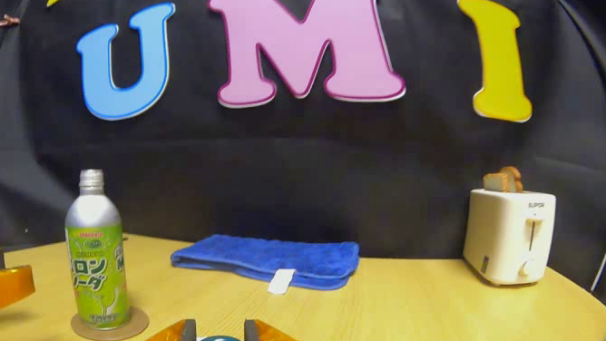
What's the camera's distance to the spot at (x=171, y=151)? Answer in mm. Around 664 mm.
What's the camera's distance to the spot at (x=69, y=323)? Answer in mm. Around 212 mm.
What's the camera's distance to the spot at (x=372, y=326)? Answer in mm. Around 310 mm.
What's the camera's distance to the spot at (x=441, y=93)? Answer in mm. Around 526 mm.
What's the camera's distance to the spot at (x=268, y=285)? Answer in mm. Around 452 mm.
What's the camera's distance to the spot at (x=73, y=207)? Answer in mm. Around 220 mm.
